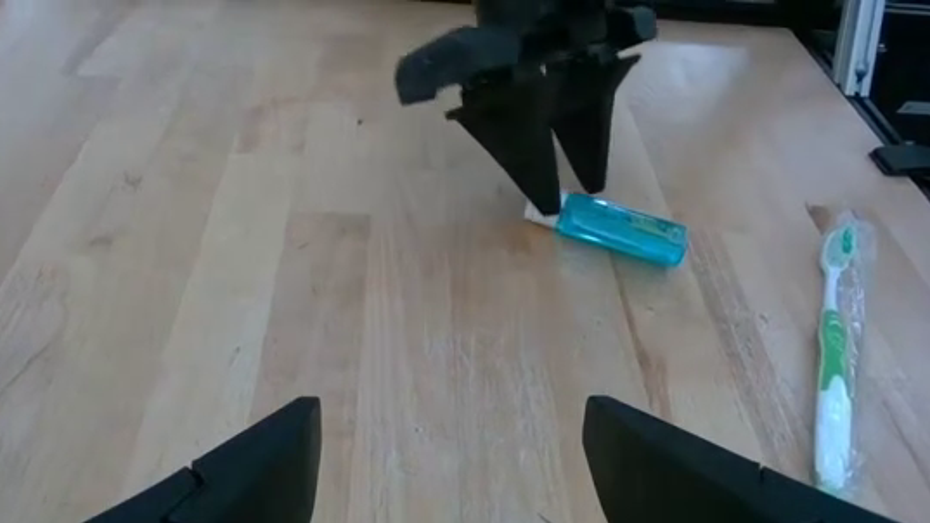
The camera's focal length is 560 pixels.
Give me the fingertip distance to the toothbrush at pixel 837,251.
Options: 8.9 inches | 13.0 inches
13.0 inches

